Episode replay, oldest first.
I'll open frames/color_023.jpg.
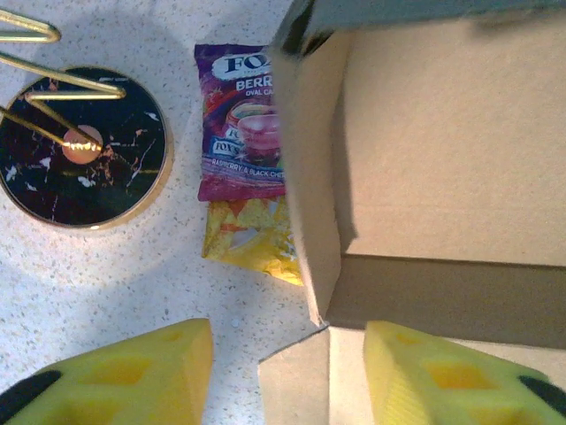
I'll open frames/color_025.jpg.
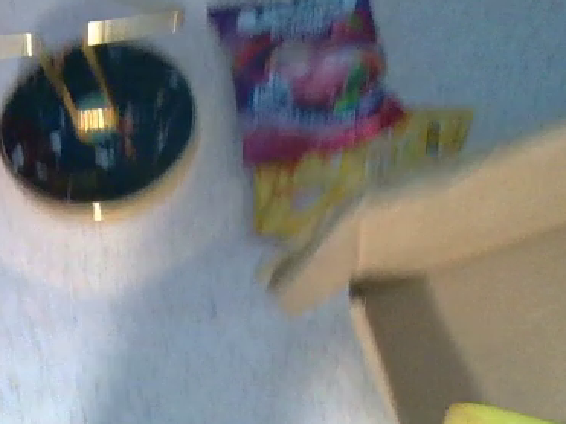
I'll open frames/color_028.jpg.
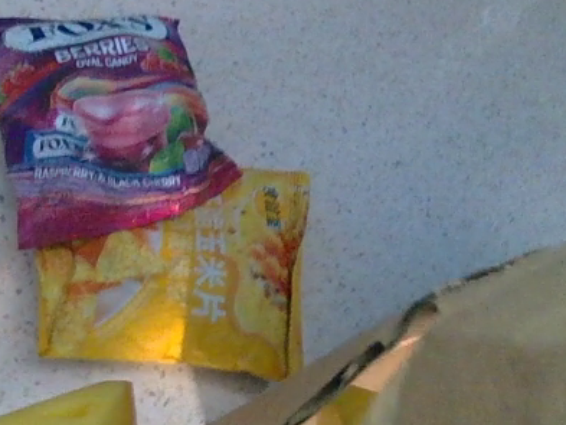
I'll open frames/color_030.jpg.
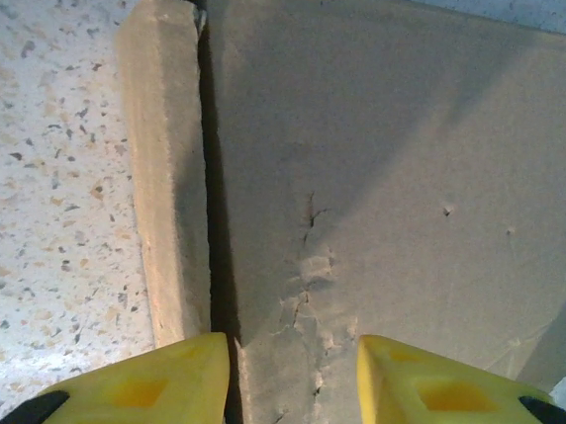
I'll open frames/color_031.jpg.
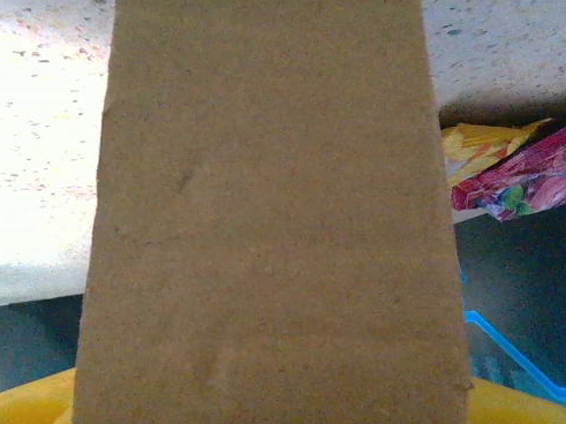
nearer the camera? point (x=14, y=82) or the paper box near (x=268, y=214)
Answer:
paper box near (x=268, y=214)
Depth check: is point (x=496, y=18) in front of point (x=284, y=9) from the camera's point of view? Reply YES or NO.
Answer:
NO
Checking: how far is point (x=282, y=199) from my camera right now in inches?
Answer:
2.4
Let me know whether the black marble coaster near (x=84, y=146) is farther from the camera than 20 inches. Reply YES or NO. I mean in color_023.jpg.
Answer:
NO
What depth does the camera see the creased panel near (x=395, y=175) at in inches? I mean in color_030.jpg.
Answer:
5.1
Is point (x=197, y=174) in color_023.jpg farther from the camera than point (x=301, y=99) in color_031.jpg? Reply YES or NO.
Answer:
YES
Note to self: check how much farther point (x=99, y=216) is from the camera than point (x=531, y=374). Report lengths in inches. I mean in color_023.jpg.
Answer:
9.5
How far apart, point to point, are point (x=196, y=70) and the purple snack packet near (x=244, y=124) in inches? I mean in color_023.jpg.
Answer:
3.8
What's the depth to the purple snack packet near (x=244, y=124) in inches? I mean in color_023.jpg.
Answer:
12.0
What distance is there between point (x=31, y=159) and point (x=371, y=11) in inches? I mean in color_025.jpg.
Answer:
11.5
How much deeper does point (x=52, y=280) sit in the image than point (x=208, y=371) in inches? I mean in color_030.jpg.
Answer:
1.7
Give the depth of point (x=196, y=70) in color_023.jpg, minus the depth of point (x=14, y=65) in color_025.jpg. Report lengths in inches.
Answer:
-5.1
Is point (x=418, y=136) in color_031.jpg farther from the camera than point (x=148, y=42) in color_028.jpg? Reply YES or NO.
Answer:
NO
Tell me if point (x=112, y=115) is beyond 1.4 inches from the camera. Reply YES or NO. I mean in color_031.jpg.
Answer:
YES
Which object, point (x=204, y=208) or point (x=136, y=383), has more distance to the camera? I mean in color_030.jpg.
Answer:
point (x=204, y=208)
